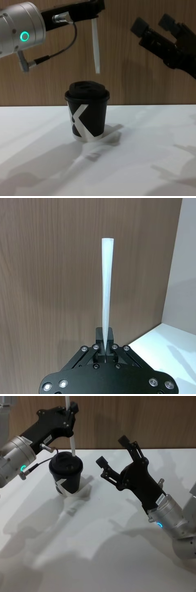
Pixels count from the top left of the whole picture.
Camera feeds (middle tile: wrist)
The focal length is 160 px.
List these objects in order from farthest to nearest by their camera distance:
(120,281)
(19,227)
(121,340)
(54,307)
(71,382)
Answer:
(121,340) > (120,281) > (54,307) > (19,227) > (71,382)

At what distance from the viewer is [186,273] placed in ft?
2.050

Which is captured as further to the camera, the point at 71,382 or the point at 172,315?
the point at 172,315

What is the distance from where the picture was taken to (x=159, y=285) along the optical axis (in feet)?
2.039

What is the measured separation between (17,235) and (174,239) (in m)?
0.574

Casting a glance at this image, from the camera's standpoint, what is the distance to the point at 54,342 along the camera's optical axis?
1.082 ft

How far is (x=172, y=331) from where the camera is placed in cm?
68.8

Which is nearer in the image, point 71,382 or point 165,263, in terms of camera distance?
point 71,382

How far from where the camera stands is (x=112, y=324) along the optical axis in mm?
467

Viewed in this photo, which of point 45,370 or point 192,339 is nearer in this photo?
point 45,370

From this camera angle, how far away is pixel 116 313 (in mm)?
463

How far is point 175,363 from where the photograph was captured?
50.1 cm

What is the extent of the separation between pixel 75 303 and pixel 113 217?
0.202 m

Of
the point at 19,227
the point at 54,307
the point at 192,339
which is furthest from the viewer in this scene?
the point at 192,339

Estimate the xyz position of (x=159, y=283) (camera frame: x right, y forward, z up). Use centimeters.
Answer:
(23.6, 61.7, 4.9)

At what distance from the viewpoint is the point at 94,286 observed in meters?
0.370

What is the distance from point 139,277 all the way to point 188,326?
13.98 inches

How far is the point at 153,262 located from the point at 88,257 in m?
0.289

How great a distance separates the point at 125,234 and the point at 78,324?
0.802 feet

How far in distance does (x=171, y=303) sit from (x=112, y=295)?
39.5cm

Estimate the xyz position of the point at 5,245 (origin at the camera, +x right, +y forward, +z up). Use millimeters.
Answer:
(-127, 221, 70)

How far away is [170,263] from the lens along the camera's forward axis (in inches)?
25.41

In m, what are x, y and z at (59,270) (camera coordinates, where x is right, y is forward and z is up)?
(-0.070, 0.293, 0.046)
